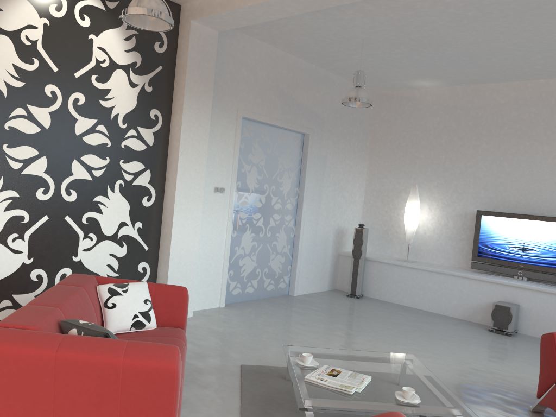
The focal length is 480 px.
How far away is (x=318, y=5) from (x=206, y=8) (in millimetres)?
1281

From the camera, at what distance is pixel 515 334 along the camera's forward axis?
20.6 ft

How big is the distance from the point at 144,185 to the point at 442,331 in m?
4.03

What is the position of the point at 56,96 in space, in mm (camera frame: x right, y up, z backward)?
(-2029, 1021, -4406)

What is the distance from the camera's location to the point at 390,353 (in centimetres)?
398

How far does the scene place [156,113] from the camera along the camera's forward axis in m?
5.23

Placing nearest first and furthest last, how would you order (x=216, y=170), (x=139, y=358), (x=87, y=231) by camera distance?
(x=139, y=358) < (x=87, y=231) < (x=216, y=170)

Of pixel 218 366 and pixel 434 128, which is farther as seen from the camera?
pixel 434 128

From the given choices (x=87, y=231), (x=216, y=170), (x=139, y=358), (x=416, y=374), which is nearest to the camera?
(x=139, y=358)

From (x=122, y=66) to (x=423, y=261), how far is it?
17.9ft

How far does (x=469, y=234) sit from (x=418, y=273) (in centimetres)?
102

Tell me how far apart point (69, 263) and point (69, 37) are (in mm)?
2126

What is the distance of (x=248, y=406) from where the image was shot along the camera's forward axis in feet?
11.1

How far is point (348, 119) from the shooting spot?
8045 millimetres

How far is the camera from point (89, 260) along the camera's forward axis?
480 cm

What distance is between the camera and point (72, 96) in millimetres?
4518

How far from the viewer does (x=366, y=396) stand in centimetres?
304

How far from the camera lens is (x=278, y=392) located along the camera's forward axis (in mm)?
3672

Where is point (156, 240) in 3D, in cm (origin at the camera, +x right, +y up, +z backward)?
(-135, -35, -538)

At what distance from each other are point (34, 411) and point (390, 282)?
6054mm

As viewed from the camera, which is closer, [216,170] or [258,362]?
[258,362]

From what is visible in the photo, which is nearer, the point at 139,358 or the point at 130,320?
the point at 139,358

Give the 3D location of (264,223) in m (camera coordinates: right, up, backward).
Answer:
(-0.19, -0.21, -6.84)
